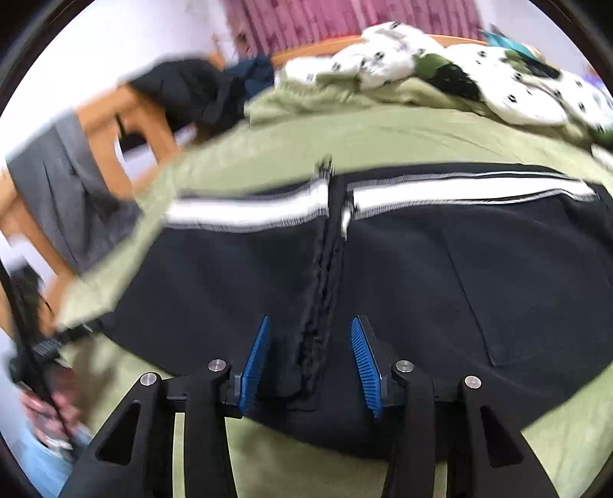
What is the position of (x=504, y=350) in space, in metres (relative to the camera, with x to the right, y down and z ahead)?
(0.127, 0.059, 0.108)

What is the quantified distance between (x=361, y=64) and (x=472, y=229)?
591 mm

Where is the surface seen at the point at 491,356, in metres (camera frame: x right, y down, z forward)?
(0.115, 0.061, 0.109)

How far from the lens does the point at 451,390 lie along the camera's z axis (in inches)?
2.52

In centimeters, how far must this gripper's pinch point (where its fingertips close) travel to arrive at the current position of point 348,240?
10.0

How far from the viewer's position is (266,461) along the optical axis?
108 millimetres

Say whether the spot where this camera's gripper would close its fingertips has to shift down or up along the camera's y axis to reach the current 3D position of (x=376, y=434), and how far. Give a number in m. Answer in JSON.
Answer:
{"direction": "down", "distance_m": 0.056}

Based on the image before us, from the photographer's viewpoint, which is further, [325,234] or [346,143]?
[346,143]

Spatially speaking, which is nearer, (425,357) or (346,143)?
(425,357)

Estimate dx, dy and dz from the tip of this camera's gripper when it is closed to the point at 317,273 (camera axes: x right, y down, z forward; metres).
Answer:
(0.003, -0.028, 0.036)

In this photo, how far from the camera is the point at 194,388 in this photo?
2.42 inches

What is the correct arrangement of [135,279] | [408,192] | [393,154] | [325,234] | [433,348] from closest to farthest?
[433,348] → [325,234] → [408,192] → [135,279] → [393,154]

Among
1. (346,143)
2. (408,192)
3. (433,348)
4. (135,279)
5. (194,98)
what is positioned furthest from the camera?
(194,98)

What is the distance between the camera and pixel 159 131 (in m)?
0.609

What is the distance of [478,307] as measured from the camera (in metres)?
0.134

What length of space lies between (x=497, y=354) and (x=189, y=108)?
951mm

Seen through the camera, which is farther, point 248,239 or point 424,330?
point 248,239

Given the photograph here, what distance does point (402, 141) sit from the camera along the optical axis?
0.359 meters

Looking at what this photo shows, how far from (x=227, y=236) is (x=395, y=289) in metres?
0.181

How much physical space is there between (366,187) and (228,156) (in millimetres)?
460

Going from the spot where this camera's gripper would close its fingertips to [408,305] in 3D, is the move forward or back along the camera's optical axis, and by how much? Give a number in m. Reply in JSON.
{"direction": "forward", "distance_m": 0.023}

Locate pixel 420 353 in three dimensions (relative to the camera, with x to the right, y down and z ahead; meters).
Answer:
(0.068, 0.057, 0.128)

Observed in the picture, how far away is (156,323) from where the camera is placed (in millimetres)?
193

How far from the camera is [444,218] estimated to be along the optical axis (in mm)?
191

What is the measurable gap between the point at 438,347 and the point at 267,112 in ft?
2.628

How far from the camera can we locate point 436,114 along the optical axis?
17.27 inches

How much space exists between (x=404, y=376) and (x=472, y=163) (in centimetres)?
27.0
